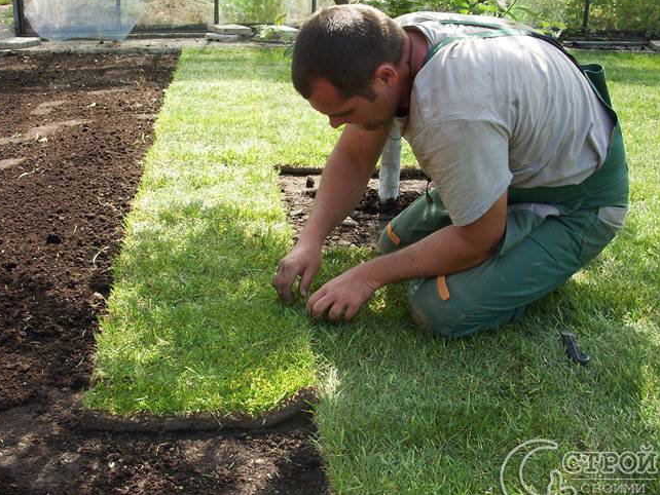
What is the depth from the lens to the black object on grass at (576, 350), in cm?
289.6
